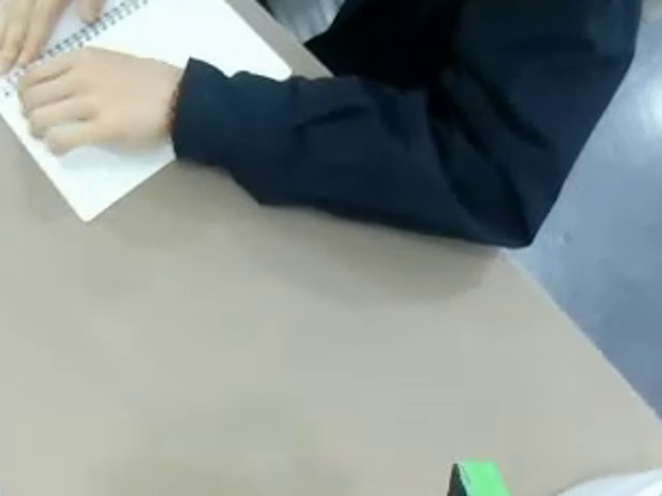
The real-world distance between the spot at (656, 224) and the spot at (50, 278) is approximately one hundred forty-eight centimetres.
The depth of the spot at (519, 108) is fifty-two centimetres.
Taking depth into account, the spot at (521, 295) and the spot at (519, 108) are sixteen centimetres apart.
